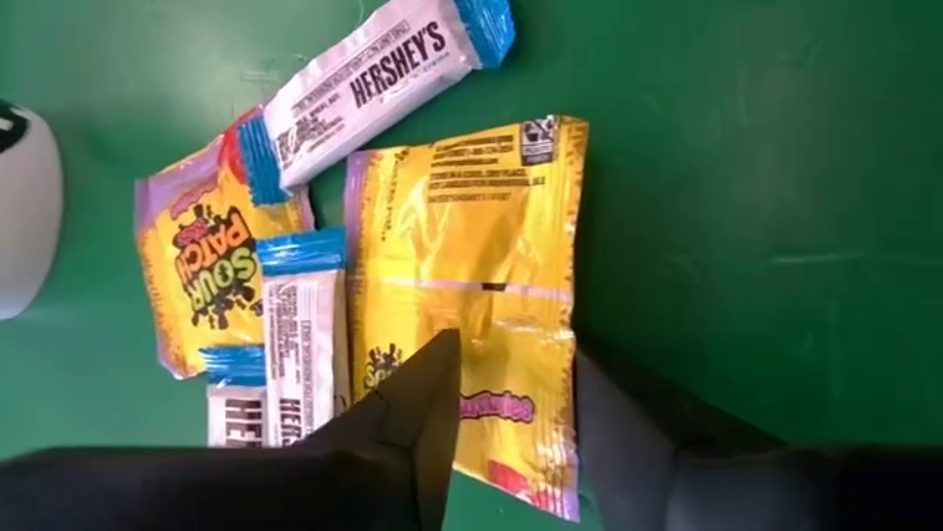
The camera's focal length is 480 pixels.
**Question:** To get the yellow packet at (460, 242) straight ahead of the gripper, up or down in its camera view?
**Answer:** up

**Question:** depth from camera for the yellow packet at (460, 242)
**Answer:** 104 mm

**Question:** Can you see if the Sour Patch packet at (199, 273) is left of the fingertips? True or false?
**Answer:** true

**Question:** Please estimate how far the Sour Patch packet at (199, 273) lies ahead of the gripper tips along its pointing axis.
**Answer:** 44 mm

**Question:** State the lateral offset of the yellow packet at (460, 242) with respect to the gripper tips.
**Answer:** 13 mm to the left

